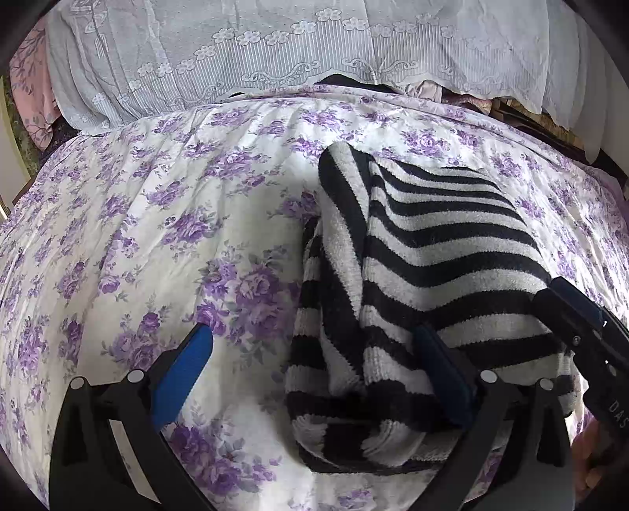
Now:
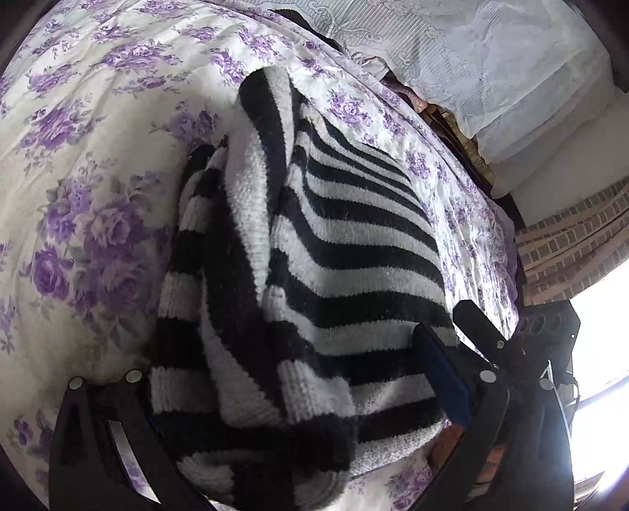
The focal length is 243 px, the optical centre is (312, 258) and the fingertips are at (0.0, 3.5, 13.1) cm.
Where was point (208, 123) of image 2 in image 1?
[311, 200]
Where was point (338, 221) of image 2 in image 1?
[428, 246]
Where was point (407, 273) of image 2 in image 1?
[493, 272]
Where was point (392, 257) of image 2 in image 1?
[477, 262]
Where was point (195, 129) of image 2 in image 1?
[302, 207]
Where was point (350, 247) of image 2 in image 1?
[441, 265]
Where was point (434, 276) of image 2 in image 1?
[527, 268]
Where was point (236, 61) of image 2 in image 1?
[313, 141]
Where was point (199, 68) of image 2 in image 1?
[286, 160]
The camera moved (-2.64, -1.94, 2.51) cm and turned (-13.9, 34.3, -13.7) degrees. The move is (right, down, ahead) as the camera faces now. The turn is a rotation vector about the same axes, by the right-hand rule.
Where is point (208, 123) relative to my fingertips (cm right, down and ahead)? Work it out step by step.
In image 1: (311, 200)
Lens distortion: too large to triangulate
Depth ≈ 13.1 cm
Right of the camera ≈ -6.8 cm
Down from the camera ≈ -8.9 cm
Offset = (right, down, depth) - fingertips = (-6.8, -8.9, 13.1) - (0.0, 3.5, 13.1) = (-6.8, -12.4, 0.0) cm
Would closing now pinch that exact spot? no
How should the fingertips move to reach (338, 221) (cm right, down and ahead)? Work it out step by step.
In image 1: (428, 246)
Lens distortion: too large to triangulate
Depth ≈ 12.5 cm
Right of the camera = (x - centre x) × depth / focal length = (338 - 312) × 12.5 / 243 = 1.3 cm
Down from the camera = (y - centre y) × depth / focal length = (221 - 258) × 12.5 / 243 = -1.9 cm
Offset = (right, down, depth) - fingertips = (1.3, -1.9, 12.5) - (0.0, 3.5, 13.1) = (1.3, -5.4, -0.6) cm
Would closing now pinch that exact spot? no
